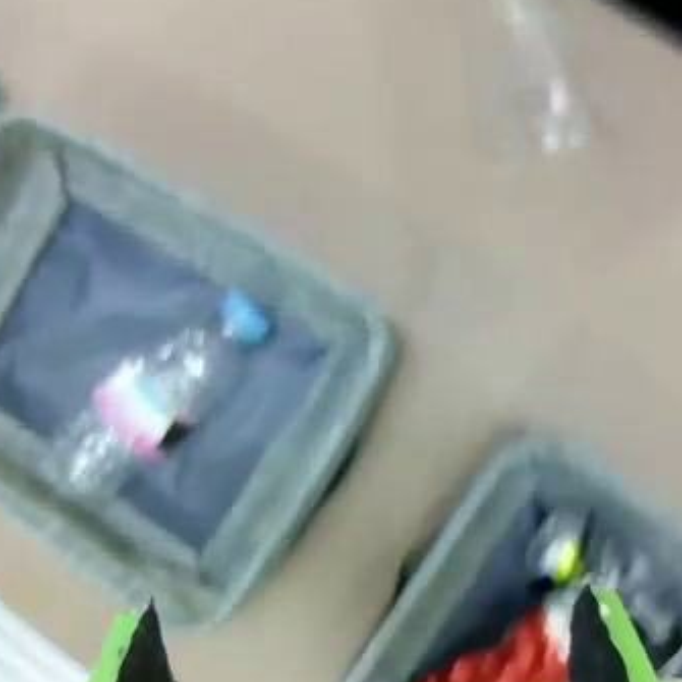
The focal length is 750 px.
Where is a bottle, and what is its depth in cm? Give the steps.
Position in the image: (163, 387)
Edges: (123, 362), (189, 428)
Span in pixels = √((189 − 123)² + (428 − 362)²) = 93 px
Actual span ≈ 5.7 cm
Distance = focal length × actual span / span in pixels = 750 × 5.7 / 93 = 46.0 cm
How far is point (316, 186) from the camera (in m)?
0.470
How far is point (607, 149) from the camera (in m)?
0.443
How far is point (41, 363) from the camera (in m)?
0.493
